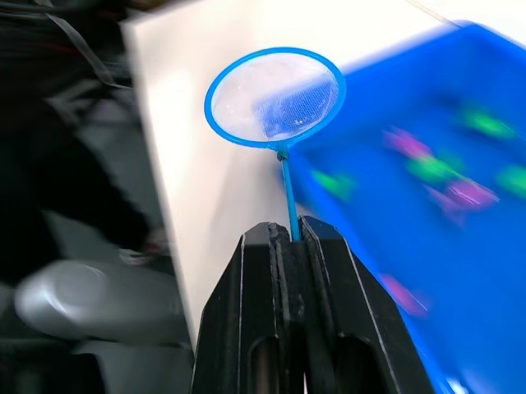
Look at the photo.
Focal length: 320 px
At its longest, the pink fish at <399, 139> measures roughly 4.2 cm.
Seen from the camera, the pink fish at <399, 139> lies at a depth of 28.7 cm.
